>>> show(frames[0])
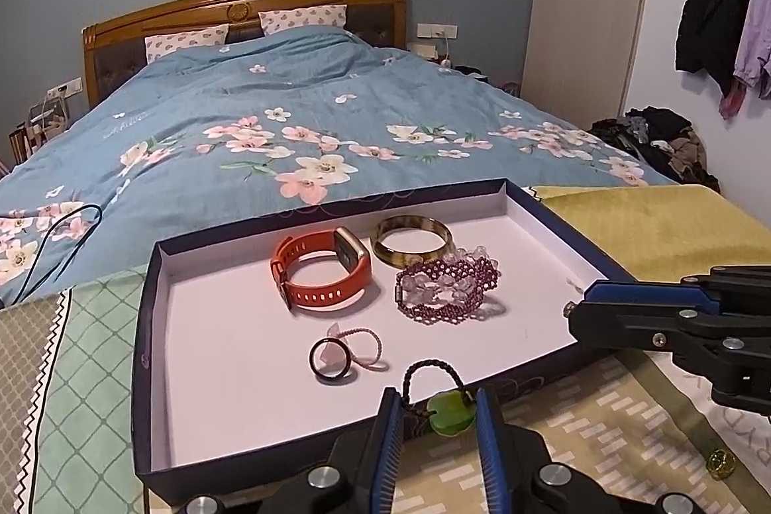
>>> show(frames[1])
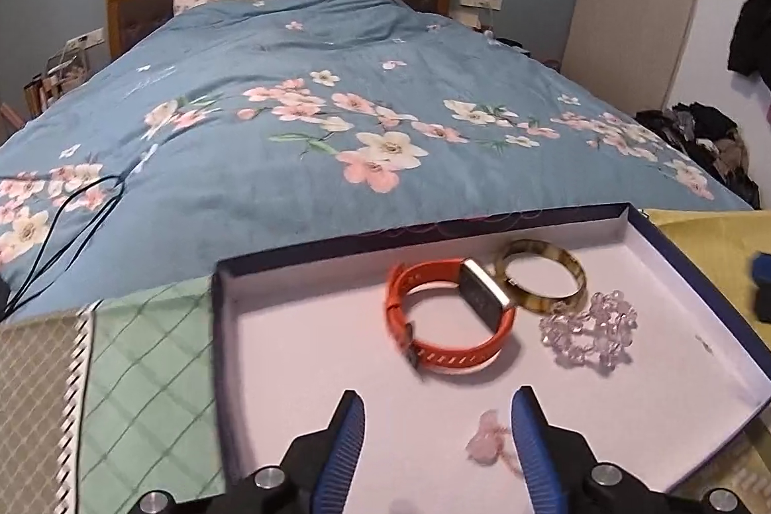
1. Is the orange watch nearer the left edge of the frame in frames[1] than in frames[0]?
No.
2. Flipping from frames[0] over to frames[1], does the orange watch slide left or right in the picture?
Right.
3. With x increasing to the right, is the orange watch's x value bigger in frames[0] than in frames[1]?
No.
